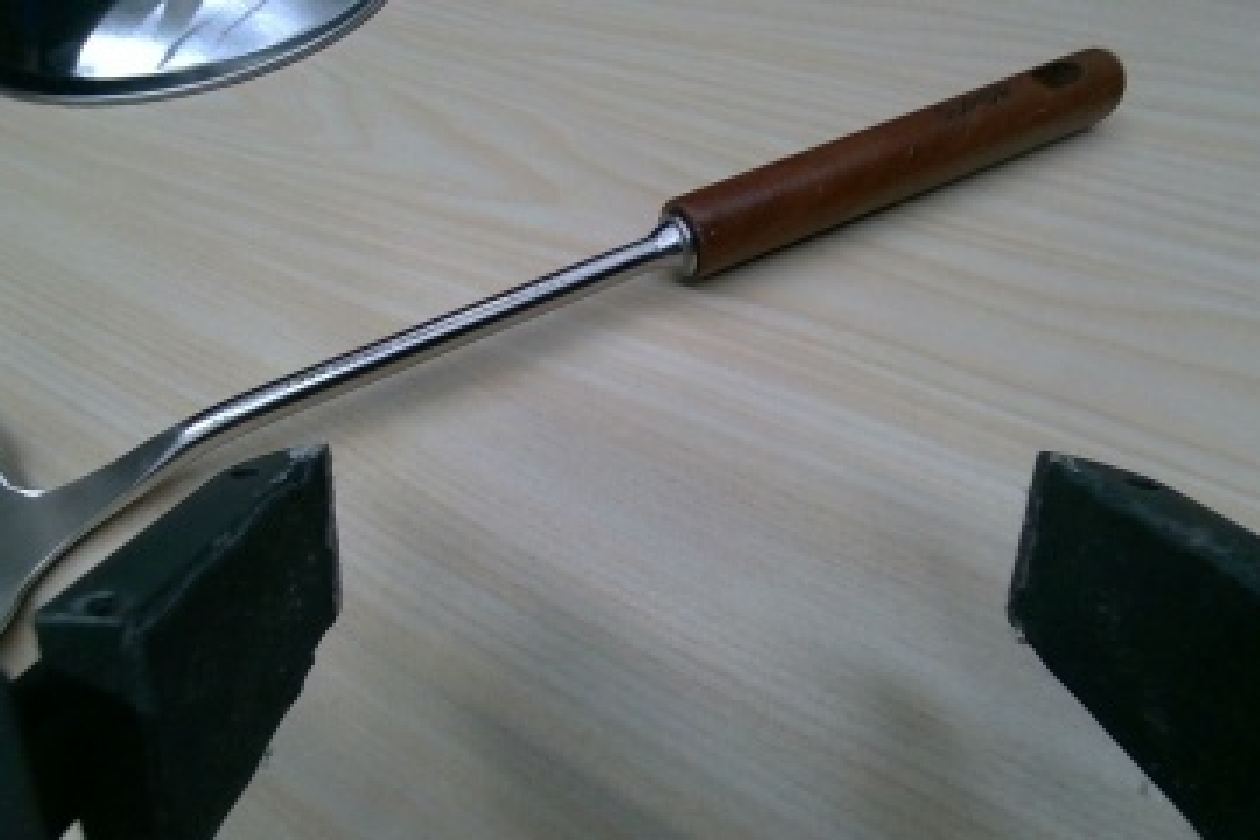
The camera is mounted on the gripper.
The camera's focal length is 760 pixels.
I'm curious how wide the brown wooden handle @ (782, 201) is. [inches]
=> Approx. 0.7 inches.
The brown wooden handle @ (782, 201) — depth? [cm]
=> Approx. 16.0 centimetres.
